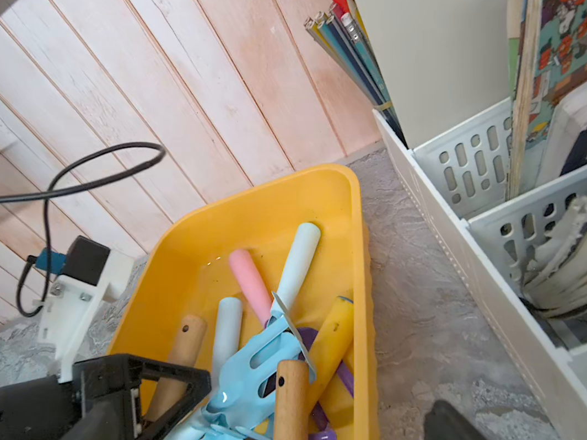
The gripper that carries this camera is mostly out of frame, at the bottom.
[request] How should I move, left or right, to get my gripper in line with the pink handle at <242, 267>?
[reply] left
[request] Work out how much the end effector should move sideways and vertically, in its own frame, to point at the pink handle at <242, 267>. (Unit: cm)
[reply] left: 3.7 centimetres and down: 13.7 centimetres
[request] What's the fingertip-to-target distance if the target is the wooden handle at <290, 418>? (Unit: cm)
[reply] 16.5 centimetres
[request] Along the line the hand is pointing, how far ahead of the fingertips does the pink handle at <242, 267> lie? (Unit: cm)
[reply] 26.8 centimetres
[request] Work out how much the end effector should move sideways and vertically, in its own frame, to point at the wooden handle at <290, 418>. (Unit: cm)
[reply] right: 0.9 centimetres and down: 13.2 centimetres
